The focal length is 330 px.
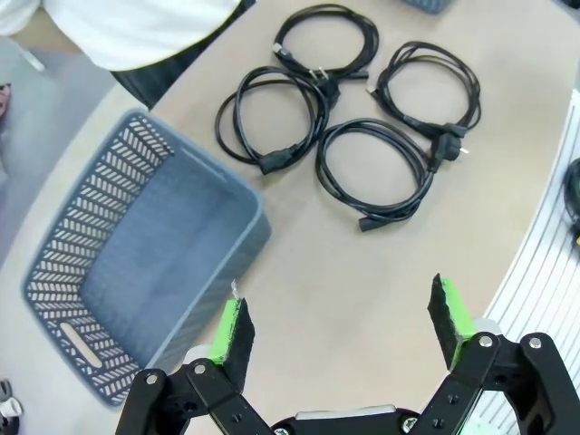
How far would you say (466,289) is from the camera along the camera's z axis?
0.397 m

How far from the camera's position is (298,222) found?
0.438 meters

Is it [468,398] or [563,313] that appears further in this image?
[563,313]

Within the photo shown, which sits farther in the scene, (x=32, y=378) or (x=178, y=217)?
(x=32, y=378)

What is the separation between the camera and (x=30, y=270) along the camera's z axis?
339 mm

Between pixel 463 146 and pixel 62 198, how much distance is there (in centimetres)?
189.3

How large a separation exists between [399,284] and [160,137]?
0.375 meters

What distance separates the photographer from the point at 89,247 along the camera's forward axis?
16.86 inches

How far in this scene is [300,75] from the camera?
451mm

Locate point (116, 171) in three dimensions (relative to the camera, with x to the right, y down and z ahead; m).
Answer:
(-0.235, -0.069, 0.398)

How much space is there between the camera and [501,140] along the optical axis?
42.9 centimetres

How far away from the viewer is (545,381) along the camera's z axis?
0.213ft

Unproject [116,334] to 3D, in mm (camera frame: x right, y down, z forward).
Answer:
(-264, 170, 431)

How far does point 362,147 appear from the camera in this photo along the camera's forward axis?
448 mm

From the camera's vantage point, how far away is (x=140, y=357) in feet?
1.380

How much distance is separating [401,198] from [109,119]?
5.674 feet

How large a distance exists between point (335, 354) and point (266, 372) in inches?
3.68

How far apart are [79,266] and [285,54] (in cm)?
45.6

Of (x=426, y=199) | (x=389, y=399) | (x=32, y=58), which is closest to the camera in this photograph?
(x=389, y=399)

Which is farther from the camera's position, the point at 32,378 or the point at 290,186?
the point at 32,378

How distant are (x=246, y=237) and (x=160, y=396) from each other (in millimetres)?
234

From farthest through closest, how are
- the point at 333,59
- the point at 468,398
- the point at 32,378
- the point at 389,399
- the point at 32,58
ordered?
the point at 32,58, the point at 32,378, the point at 333,59, the point at 389,399, the point at 468,398

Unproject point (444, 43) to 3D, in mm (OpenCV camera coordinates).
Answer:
(268, -314, 470)
